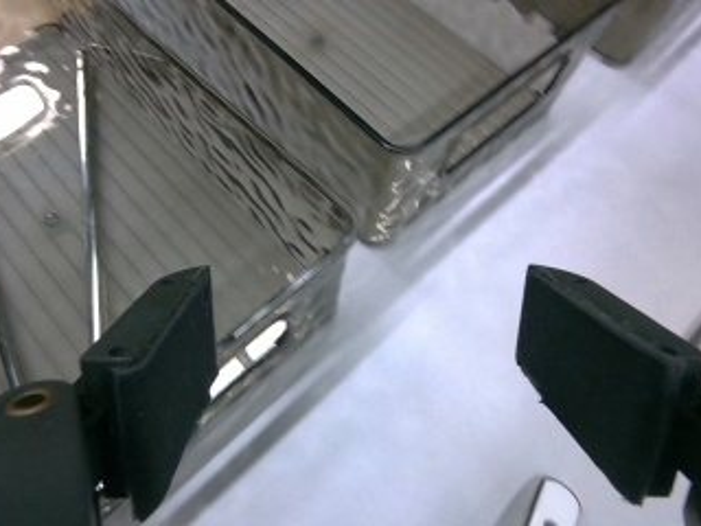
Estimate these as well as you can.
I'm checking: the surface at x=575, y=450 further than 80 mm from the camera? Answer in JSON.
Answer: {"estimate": true}
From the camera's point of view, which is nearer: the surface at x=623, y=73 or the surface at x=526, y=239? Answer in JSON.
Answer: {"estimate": "surface at x=526, y=239"}
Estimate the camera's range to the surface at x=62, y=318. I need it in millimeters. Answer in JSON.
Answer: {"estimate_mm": 205}
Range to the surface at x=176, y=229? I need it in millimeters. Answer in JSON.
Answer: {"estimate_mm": 229}
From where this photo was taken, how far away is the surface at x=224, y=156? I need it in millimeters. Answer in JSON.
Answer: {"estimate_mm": 207}
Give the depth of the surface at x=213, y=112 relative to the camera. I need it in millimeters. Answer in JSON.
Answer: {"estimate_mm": 181}
